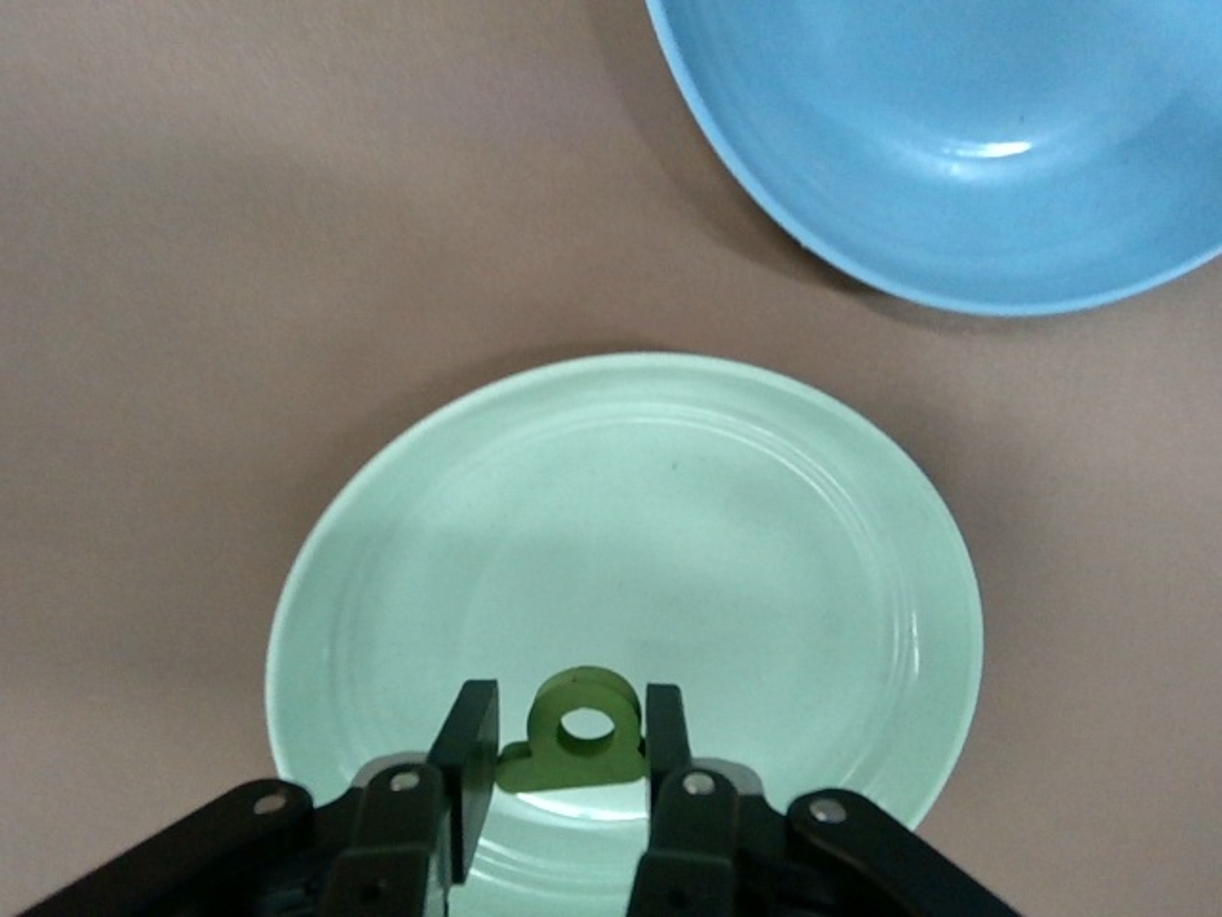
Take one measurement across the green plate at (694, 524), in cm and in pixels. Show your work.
Physical size ~ 18.1 cm
Edge pixels: (293, 568), (976, 597)
Size in pixels = sqrt((976 - 293)**2 + (597 - 568)**2) = 684 px
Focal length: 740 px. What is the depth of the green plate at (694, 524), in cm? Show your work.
Distance = focal length * physical size / size in pixels = 740 * 18.1 / 684 = 19.6 cm
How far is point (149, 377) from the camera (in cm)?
19.1
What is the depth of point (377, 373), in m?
0.197
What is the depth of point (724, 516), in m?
0.214
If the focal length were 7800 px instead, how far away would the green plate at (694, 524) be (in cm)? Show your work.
Distance = focal length * physical size / size in pixels = 7800 * 18.1 / 684 = 206.4 cm
